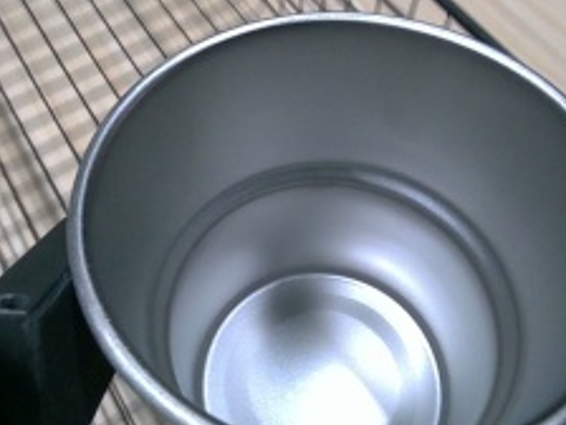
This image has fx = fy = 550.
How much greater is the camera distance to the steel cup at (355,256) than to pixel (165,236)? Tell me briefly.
0.03m farther.
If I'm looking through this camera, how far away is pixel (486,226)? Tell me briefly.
Maybe 0.10m.
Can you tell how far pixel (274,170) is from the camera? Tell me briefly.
About 0.12m from the camera.
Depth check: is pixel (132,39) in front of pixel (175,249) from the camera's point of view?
nope
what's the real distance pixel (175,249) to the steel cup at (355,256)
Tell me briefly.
About 0.05m apart.
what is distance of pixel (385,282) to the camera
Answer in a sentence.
It's about 0.13m away.
